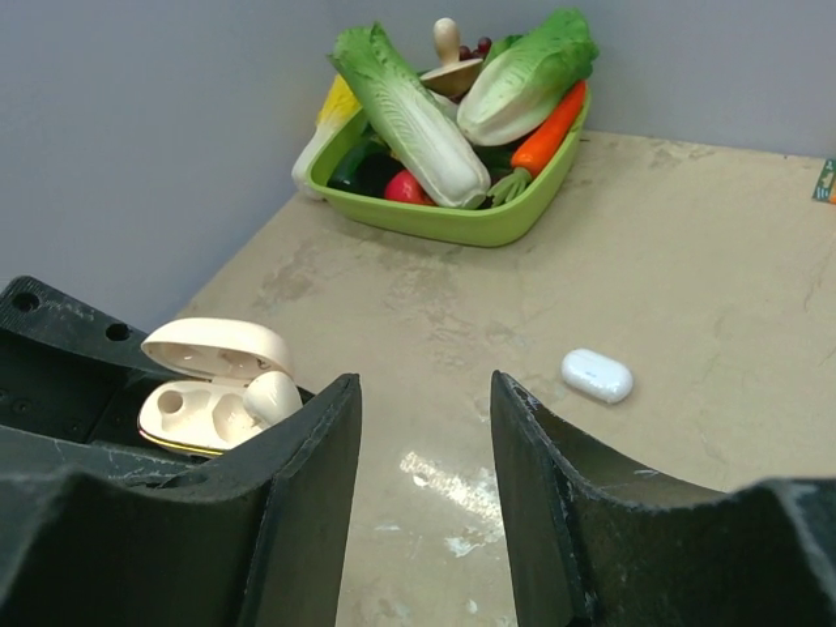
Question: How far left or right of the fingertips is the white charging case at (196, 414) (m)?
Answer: 0.071 left

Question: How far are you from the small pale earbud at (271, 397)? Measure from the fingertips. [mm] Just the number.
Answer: 44

